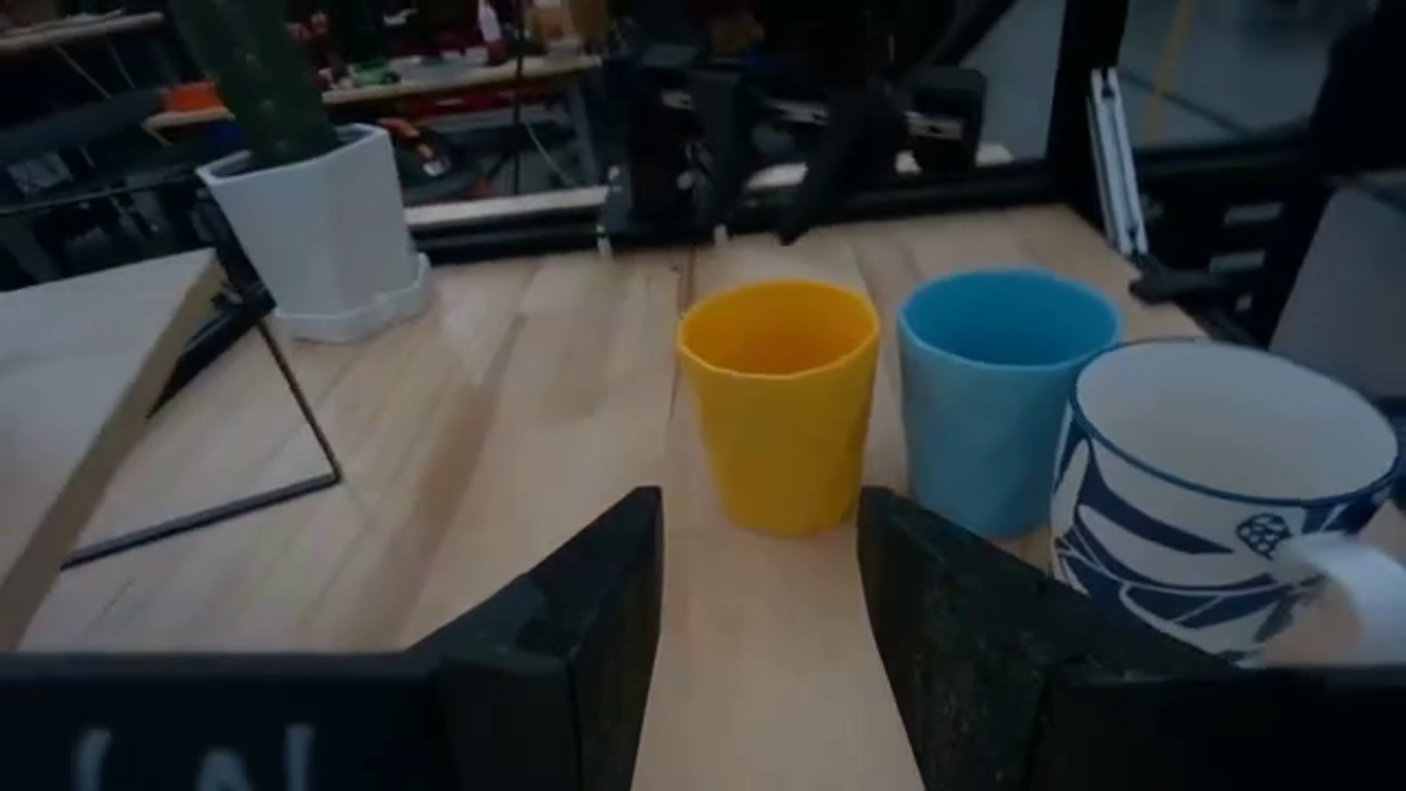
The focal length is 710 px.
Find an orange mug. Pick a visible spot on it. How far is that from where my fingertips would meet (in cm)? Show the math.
Where the fingertips would meet: at (773, 526), depth ≈ 11.0 cm
Orange mug: at (778, 405), depth ≈ 28.6 cm
Forward = object depth − fingertip depth = 28.6 − 11.0 = 17.6 cm
Right of the fingertips ≈ 1.8 cm
Down from the fingertips ≈ -1.8 cm
Total distance = √(forward² + right² + down²) = √(17.6² + 1.8² + (-1.8)²) = 17.8 cm
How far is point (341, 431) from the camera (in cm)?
46.6
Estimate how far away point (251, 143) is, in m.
0.519
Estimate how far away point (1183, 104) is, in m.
3.190
